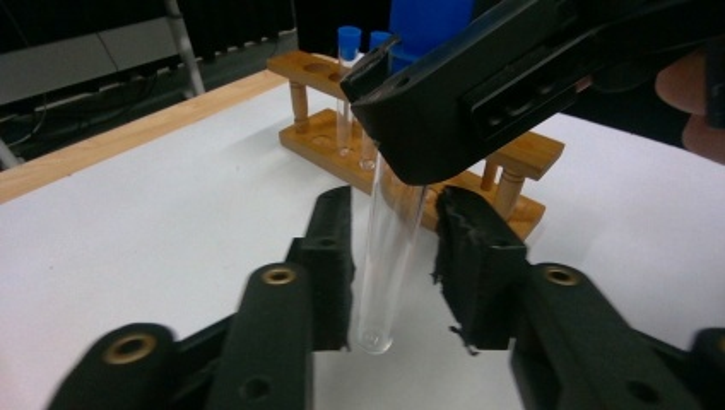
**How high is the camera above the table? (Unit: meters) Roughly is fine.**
0.20 meters.

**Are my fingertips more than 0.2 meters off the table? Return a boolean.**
False.

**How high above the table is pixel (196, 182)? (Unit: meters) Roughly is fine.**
0.00 meters.

